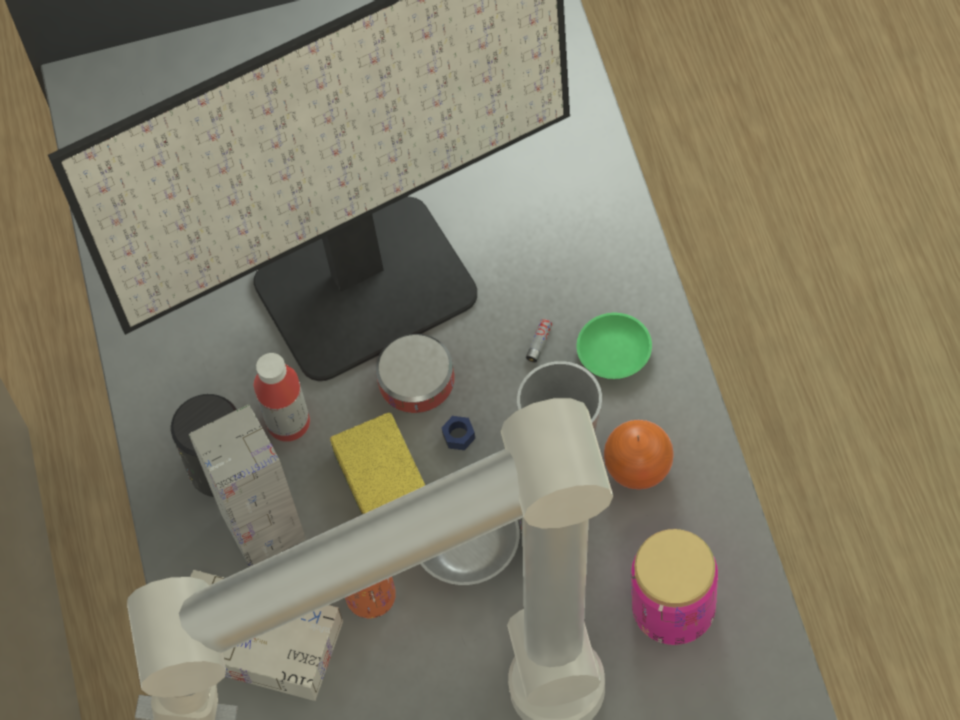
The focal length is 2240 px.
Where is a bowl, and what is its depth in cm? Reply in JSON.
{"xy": [614, 345], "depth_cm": 248.0}
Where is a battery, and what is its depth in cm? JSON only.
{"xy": [539, 340], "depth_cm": 247.8}
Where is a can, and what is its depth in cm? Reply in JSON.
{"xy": [415, 373], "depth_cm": 244.5}
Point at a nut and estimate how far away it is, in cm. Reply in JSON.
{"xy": [456, 424], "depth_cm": 244.0}
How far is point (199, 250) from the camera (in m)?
2.306
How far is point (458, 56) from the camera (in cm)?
226.0
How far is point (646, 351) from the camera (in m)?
2.463
